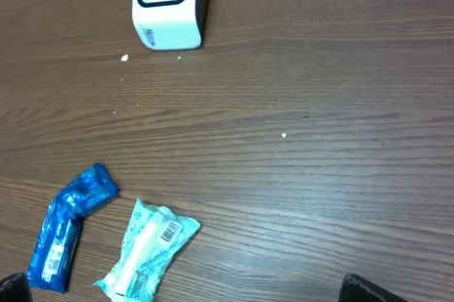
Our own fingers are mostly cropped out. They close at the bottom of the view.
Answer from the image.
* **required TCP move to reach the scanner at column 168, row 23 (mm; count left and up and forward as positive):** 21, 79, 381
